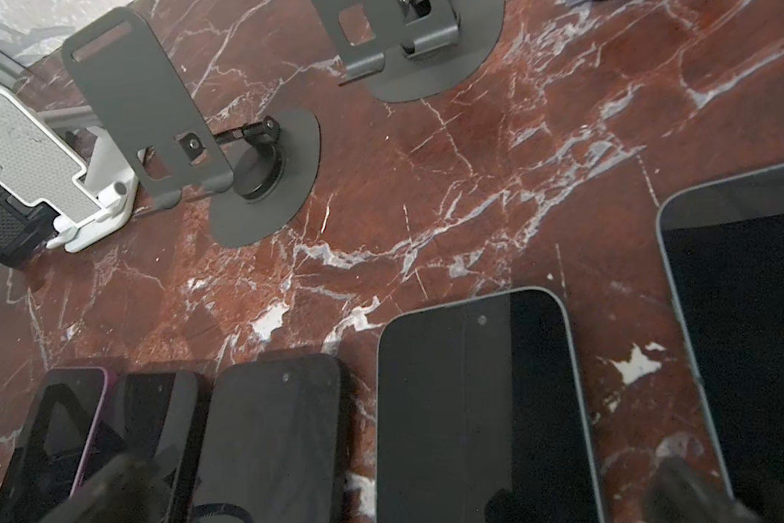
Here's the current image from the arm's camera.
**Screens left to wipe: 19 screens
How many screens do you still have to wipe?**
You still have 19 screens to wipe.

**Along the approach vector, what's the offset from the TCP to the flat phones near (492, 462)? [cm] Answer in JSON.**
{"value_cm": 4}

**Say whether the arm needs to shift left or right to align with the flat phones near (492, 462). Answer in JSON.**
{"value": "right"}

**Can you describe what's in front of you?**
A row of dark-screened devices, smaller ones on the left and larger ones on the right, lies along the lower part of a reddish-brown marbled surface with white veins. Behind them are grey folding stands, and a white stand-like object sits at the left edge.

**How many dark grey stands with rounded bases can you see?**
You can see two dark grey stands with rounded bases.

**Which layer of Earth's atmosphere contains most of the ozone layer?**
Most of the ozone layer is in the stratosphere.

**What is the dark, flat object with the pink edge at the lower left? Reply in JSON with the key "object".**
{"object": "phone"}

